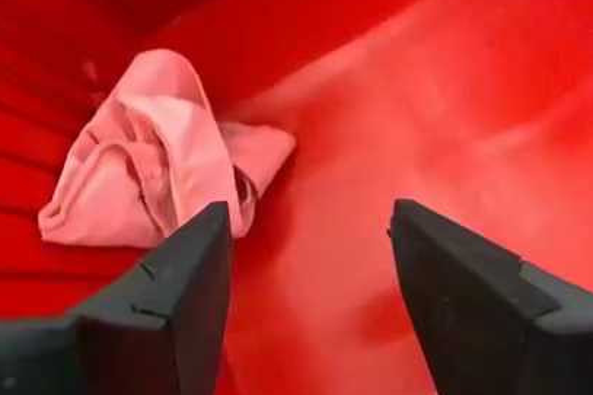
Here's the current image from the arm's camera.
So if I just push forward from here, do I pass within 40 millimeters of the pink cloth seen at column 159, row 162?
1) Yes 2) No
2
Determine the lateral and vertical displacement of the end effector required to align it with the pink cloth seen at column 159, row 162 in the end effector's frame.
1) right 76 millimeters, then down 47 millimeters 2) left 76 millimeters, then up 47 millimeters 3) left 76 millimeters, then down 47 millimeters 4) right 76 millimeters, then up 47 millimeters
3
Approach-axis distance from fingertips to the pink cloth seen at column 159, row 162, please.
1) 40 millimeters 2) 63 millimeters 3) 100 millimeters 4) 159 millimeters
4
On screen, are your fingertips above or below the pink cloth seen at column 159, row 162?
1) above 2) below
2
